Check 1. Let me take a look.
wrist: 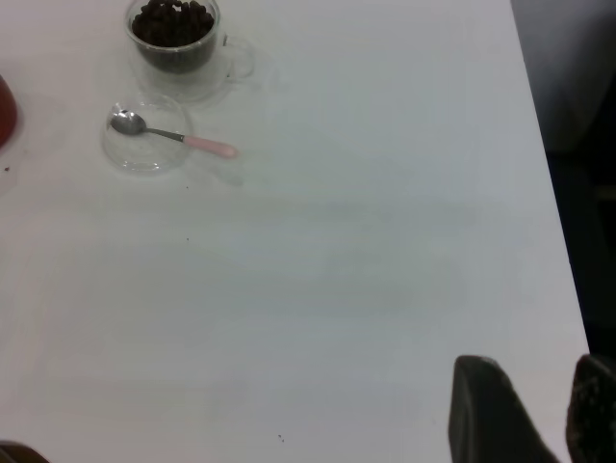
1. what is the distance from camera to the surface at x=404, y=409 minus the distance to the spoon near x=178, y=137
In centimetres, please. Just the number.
-10.8
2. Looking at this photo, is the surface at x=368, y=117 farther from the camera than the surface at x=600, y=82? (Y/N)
N
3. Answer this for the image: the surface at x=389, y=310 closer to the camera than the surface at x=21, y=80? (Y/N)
Y
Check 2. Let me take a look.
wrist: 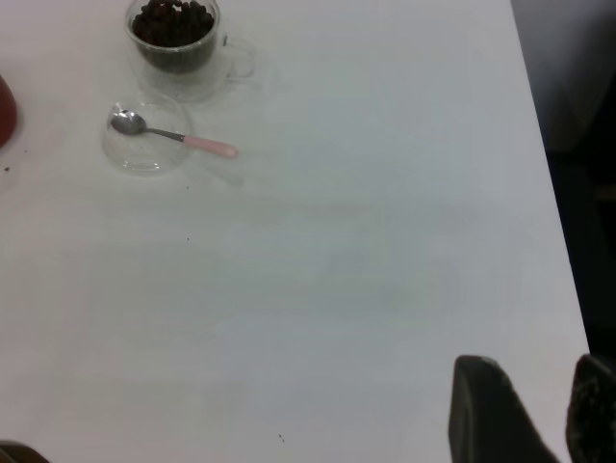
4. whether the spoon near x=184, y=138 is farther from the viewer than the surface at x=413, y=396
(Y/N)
Y
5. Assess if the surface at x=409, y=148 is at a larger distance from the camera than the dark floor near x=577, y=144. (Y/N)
N
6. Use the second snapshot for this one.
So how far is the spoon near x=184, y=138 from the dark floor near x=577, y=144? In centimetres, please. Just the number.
78.5
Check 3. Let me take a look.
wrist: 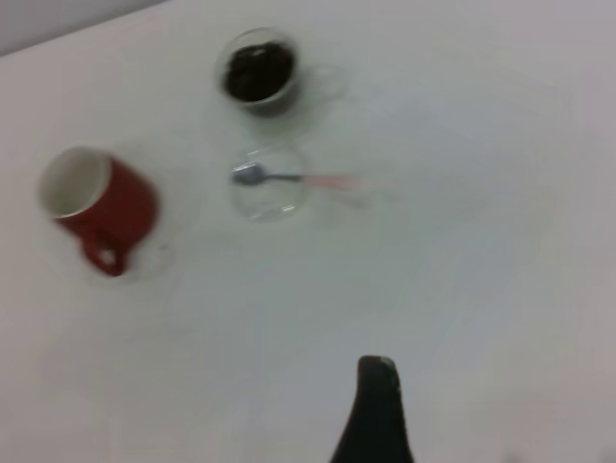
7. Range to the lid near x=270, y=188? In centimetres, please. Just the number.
58.0
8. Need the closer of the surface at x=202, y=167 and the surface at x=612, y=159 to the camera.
surface at x=612, y=159
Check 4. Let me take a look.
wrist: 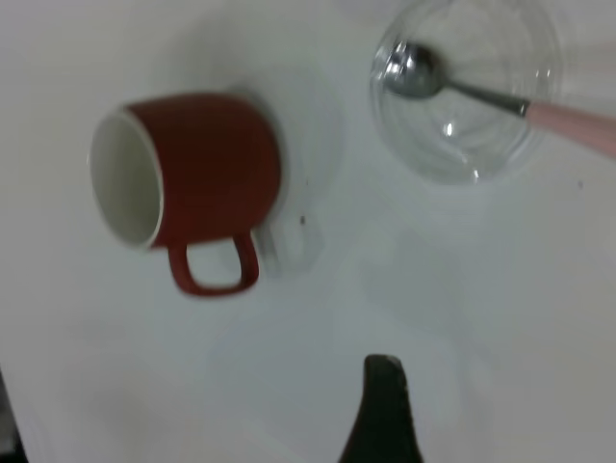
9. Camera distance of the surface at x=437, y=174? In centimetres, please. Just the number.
29.2
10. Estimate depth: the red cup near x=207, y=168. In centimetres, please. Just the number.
31.9
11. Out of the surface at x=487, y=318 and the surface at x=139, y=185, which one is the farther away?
surface at x=139, y=185
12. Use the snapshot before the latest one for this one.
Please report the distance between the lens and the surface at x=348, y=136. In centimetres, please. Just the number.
57.6
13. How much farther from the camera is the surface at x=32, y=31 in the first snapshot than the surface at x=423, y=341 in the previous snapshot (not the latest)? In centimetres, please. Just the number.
13.0
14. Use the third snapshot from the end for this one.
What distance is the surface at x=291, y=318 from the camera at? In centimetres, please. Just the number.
48.2
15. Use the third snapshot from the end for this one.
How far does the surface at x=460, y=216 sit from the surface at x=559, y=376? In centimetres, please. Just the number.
15.7
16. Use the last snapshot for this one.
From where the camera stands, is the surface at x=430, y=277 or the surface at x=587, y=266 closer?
surface at x=587, y=266
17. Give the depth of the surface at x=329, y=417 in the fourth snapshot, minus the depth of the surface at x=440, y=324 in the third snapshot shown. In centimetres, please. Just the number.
-10.6
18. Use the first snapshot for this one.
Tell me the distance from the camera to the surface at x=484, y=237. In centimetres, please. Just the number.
52.6
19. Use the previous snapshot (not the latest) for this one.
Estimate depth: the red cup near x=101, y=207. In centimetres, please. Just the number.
54.4
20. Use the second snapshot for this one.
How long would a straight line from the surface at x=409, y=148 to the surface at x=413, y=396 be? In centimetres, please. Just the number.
23.7
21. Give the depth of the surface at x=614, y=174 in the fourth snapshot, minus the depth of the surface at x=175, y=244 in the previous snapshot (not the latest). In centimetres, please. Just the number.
-35.1
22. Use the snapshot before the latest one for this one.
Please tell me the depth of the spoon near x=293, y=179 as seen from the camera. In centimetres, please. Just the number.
57.5
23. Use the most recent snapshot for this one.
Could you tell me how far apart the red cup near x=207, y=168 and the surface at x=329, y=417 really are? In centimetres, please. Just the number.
18.1
